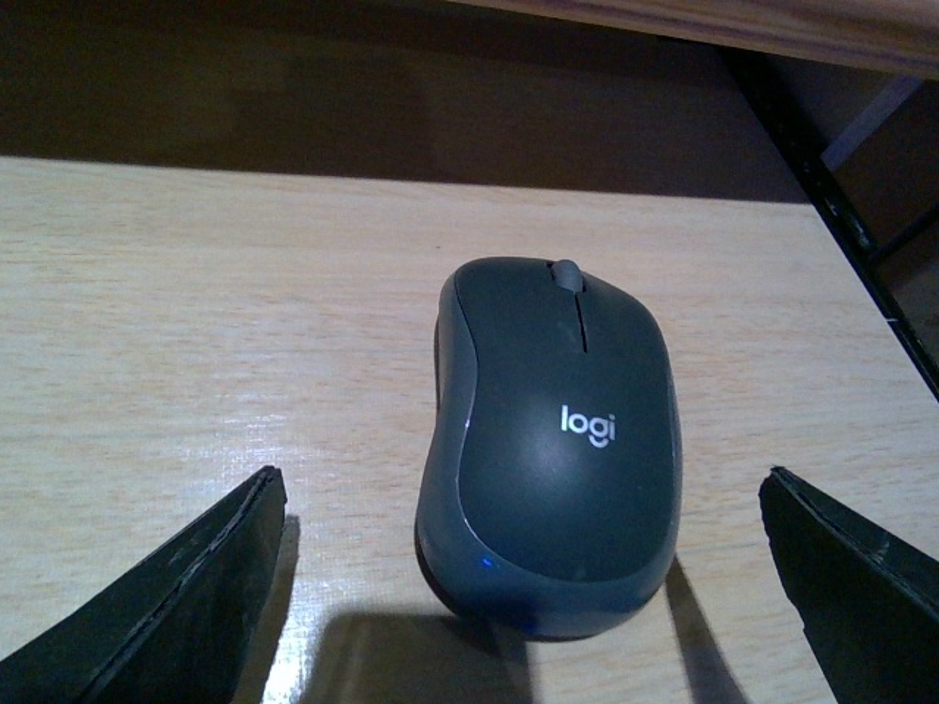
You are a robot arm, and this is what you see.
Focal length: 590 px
longest dimension the mouse at <550, 442>
Tell me briefly.
Answer: close to 0.085 m
Can the hand, opened 0.026 m, get around the mouse at <550, 442>? Write 1 for yes and 0 for no.
Answer: 0
